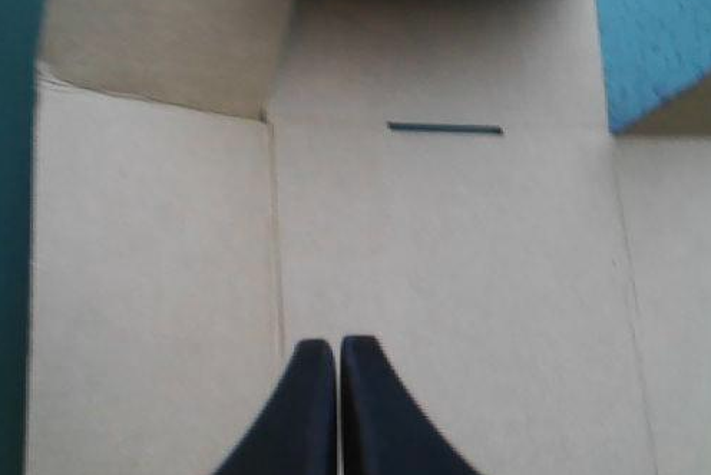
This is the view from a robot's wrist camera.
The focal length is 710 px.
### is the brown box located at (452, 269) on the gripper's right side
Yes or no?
yes

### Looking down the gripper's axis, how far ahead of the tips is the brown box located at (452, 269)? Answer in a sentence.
Along the tool axis, the brown box located at (452, 269) sits beyond the tool tip by 226 mm.

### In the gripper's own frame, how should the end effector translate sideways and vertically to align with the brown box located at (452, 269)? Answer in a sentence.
In gripper coordinates, pointing the fingers straight at the brown box located at (452, 269) calls for a shift of 62 mm right and 87 mm down.

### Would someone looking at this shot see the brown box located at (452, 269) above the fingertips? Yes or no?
Yes.

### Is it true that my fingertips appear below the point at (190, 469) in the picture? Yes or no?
No.

